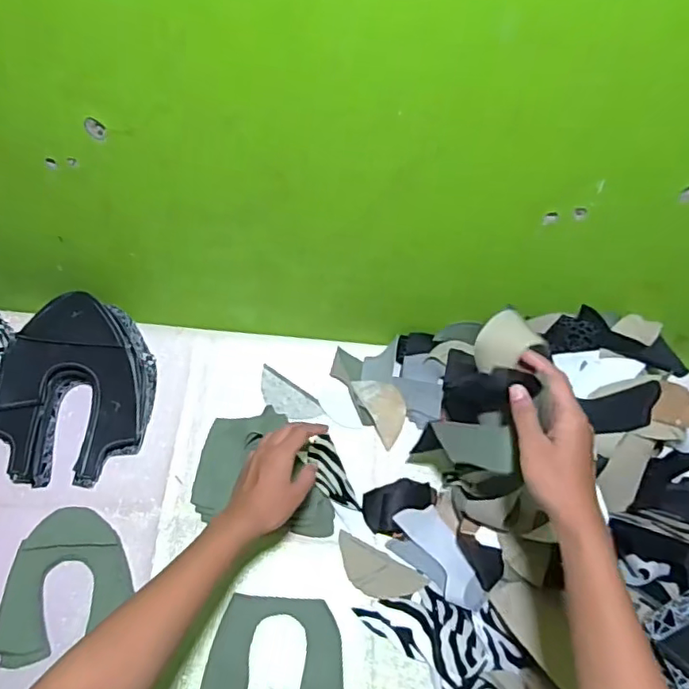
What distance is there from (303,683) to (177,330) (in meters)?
0.487

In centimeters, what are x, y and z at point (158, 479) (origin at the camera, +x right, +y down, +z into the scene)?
(-24.1, 17.3, 71.0)

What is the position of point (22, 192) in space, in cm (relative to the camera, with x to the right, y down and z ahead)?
(-37.5, -17.6, 63.1)

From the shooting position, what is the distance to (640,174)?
0.587 meters

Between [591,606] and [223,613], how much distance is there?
38.8 cm

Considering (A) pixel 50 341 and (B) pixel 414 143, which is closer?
(B) pixel 414 143

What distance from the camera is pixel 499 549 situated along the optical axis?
669 millimetres

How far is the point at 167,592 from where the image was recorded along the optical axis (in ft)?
1.386

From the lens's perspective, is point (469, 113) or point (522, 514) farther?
point (522, 514)

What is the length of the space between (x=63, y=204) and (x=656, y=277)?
26.73 inches

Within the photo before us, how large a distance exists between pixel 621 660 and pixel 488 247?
1.354 ft

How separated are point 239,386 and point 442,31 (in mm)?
492

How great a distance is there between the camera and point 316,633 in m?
0.639

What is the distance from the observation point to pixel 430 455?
752 millimetres

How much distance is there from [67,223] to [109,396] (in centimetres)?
21.9

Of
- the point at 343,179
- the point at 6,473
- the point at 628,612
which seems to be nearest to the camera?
the point at 628,612

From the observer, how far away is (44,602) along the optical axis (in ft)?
2.025

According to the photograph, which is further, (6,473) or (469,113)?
(6,473)

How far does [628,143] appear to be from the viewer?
0.559 metres

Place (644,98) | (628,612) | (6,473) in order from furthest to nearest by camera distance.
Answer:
1. (6,473)
2. (644,98)
3. (628,612)

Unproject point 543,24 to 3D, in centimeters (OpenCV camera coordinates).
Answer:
(14.0, -23.3, 46.7)

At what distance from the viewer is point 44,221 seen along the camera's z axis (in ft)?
2.176

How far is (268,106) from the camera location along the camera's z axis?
0.532m
